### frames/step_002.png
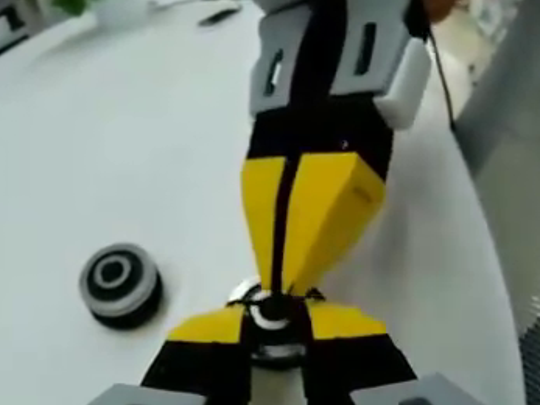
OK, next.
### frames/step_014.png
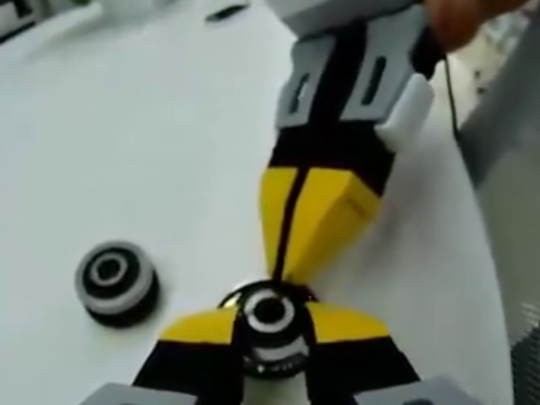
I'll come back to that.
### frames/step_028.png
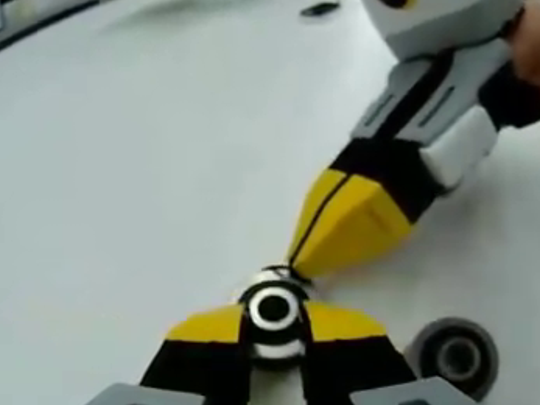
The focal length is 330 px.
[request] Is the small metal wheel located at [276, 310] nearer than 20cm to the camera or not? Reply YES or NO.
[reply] YES
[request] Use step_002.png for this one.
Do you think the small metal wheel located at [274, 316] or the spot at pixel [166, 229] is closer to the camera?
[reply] small metal wheel located at [274, 316]
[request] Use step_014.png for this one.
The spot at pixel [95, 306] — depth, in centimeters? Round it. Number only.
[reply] 13
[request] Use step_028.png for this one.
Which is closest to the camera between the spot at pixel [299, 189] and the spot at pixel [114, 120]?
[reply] spot at pixel [299, 189]
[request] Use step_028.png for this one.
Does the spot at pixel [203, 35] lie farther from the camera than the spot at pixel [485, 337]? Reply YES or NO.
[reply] YES
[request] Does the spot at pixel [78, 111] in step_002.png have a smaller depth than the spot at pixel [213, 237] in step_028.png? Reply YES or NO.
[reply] NO
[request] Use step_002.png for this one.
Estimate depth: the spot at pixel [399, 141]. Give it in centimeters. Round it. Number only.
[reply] 24
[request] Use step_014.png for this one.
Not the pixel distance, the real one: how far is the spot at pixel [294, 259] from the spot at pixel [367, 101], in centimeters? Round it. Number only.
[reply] 7
